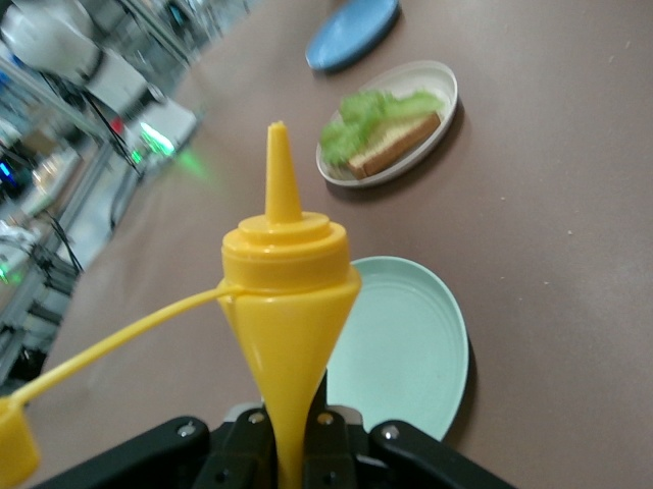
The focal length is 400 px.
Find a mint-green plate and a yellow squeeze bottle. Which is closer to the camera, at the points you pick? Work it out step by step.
Mint-green plate: at (400, 359), depth: about 32.5 cm
Yellow squeeze bottle: at (291, 270), depth: about 10.4 cm
Compare the depths: 10.4 < 32.5
Answer: yellow squeeze bottle
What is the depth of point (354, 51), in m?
0.665
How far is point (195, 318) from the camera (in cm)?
54.8
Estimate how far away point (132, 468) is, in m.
0.095
